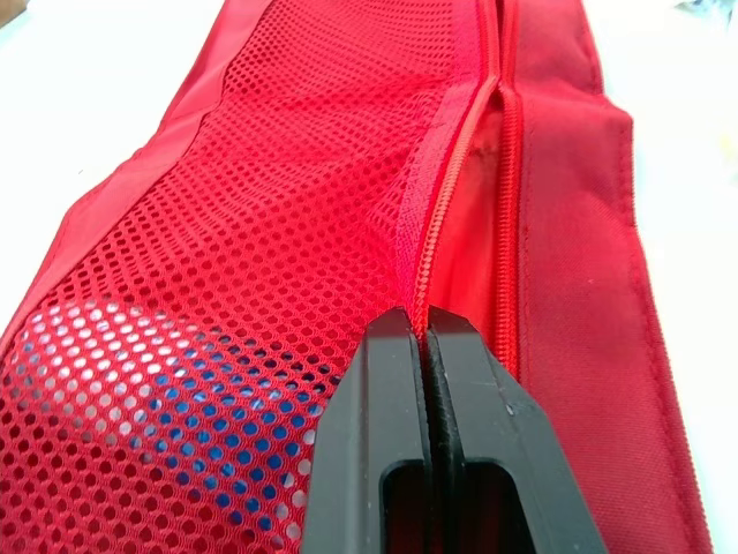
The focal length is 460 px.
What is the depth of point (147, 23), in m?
0.29
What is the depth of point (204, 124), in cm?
17.6
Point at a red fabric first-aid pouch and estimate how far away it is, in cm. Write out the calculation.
Location: (352, 161)
Edge pixels: (35, 277), (645, 276)
Apparent size = √((645 − 35)² + (277 − 276)²) = 610 px
True size ≈ 18.3 cm
Distance from the camera = focal length × true size / apparent size = 460 × 18.3 / 610 = 13.8 cm
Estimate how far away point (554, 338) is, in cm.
10.9
